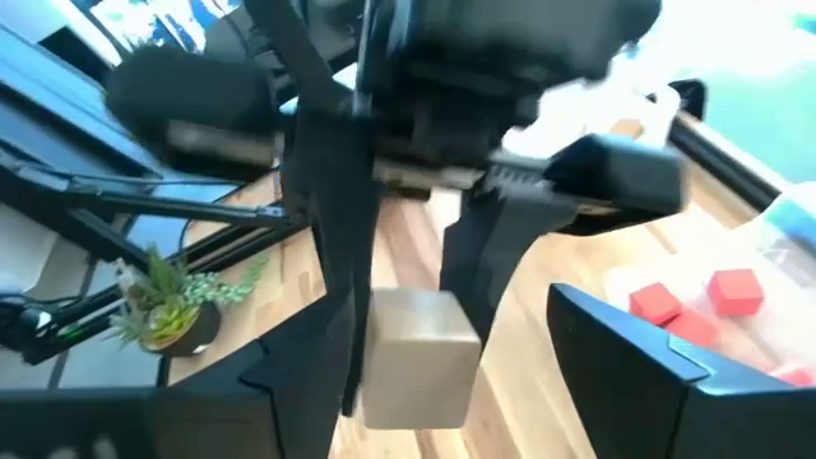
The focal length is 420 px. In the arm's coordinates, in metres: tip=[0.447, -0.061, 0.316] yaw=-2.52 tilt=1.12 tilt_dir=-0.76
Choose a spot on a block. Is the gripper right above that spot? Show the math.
Block: at (415, 357)
Where the gripper would land: (476, 336)
Offset right in the image: about -0.018 m
Offset up in the image: about -0.005 m
Image right, in the arm's axes = (cos(yaw), sin(yaw)) = (cos(-2.52), sin(-2.52)) = (-0.813, -0.582)
Image up, in the arm's axes = (-sin(yaw), cos(yaw)) = (0.582, -0.813)
Move = offset right * image right + offset up * image up = -0.018 * (-0.813, -0.582) + (-0.005) * (0.582, -0.813) = (0.012, 0.015) m
Goal = tip + move = (0.447, -0.061) + (0.012, 0.015) = (0.459, -0.046) m
Length of the move = sqrt(0.012^2 + 0.015^2) = 0.019 m
Lined up (within 0.02 m)? 0.019 < 0.02, so yes
